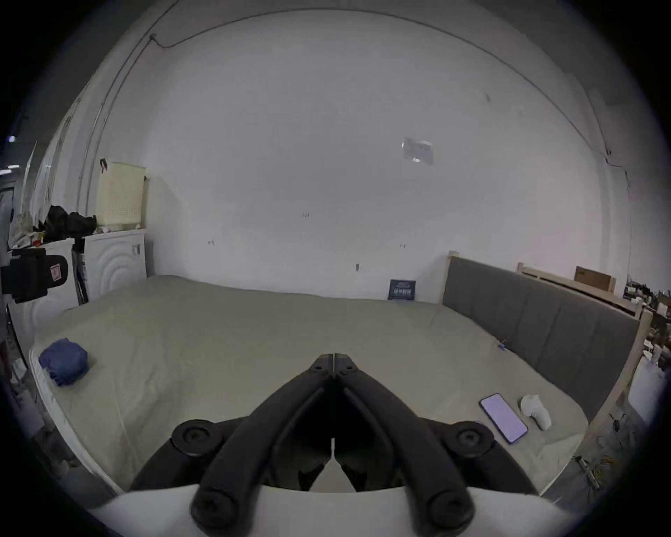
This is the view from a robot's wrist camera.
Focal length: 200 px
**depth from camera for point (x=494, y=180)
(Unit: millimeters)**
The camera is 1103 mm from point (x=494, y=180).

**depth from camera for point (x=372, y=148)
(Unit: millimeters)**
The camera is 1069 mm from point (x=372, y=148).

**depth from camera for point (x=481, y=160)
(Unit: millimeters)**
The camera is 1077 mm from point (x=481, y=160).

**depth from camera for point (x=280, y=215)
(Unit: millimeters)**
The camera is 1134 mm from point (x=280, y=215).

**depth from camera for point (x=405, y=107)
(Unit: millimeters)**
The camera is 1007 mm from point (x=405, y=107).

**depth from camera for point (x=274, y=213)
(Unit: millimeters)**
The camera is 1130 mm from point (x=274, y=213).

